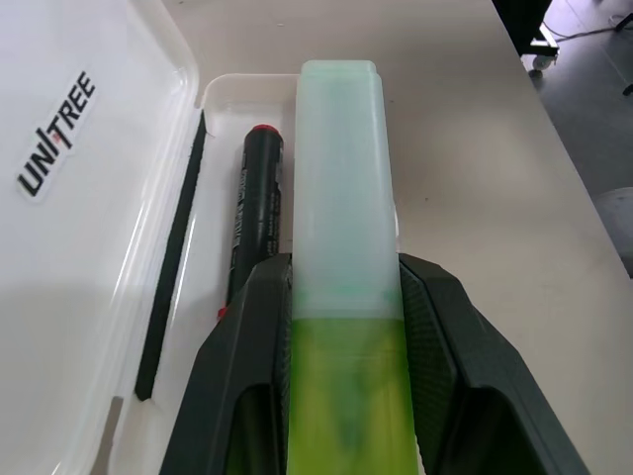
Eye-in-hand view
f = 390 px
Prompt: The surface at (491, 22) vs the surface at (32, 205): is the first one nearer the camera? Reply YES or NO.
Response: NO.

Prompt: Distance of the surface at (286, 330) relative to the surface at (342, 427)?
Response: About 23 mm.

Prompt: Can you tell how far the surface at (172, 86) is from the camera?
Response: About 161 mm.

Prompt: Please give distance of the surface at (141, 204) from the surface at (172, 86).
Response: About 58 mm.

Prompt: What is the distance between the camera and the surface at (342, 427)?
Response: About 75 mm.

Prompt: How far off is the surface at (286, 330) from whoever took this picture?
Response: About 71 mm.

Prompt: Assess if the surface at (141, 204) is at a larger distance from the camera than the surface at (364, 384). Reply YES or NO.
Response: YES.

